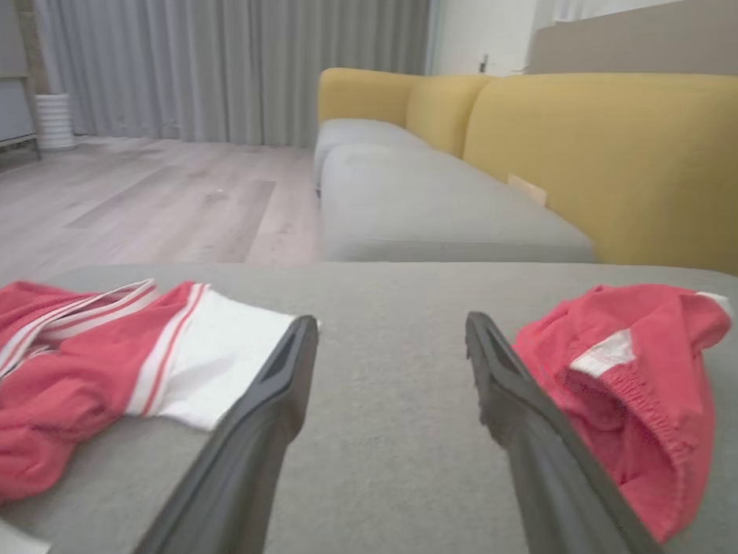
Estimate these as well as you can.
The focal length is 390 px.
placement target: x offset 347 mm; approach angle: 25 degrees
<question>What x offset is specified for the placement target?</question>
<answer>347 mm</answer>
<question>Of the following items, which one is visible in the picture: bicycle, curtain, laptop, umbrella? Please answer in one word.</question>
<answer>Curtain</answer>
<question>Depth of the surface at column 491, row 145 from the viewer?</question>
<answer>1.43 meters</answer>
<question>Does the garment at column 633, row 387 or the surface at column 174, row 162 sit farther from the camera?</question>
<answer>The surface at column 174, row 162</answer>
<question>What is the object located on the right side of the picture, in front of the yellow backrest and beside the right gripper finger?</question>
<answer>A crumpled red garment</answer>
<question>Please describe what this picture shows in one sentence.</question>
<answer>Two dark gripper fingers extend over a grey upholstered surface with red and white clothing on either side, while a yellow and grey sofa, a light wooden floor and grey curtains appear beyond.</answer>
